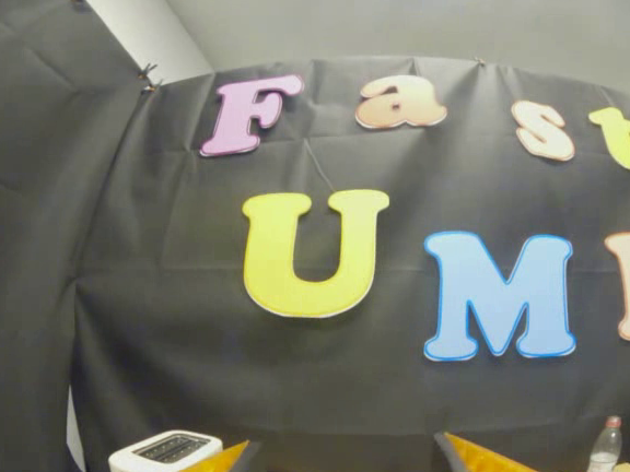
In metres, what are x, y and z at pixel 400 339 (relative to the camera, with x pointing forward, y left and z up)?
(0.702, -0.184, -0.249)

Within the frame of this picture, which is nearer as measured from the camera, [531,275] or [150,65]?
[531,275]

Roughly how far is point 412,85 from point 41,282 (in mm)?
1300

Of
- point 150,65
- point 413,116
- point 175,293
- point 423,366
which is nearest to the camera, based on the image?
point 423,366

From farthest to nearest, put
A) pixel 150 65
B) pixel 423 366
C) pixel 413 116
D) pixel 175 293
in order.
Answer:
pixel 150 65
pixel 413 116
pixel 175 293
pixel 423 366

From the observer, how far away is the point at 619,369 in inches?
22.35

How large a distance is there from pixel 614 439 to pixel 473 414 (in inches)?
13.91

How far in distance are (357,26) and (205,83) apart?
175.2cm

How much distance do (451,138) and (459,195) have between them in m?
0.226

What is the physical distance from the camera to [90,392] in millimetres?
748

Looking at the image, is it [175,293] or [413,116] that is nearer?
[175,293]

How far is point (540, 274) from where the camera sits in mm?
700

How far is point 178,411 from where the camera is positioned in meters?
0.719

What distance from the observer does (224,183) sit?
3.159 feet

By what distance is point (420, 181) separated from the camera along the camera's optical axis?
862 millimetres

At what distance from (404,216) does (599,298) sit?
56.2cm

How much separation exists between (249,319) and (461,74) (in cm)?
115.8

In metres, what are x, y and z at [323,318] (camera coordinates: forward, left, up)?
(0.740, -0.017, -0.203)

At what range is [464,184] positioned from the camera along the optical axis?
840 millimetres

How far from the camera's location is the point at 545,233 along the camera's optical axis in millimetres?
743

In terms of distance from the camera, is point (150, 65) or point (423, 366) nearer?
point (423, 366)

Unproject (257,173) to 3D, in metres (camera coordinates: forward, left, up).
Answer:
(0.962, 0.161, 0.203)

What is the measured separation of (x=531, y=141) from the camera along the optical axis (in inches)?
34.62
